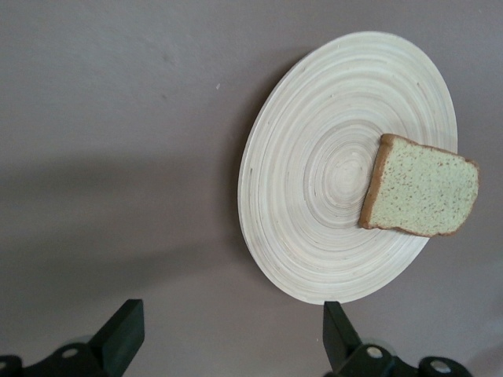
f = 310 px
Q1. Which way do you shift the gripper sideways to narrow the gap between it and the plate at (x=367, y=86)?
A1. Right

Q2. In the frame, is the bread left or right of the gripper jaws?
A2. Right

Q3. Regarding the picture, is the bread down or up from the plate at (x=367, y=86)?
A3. Down

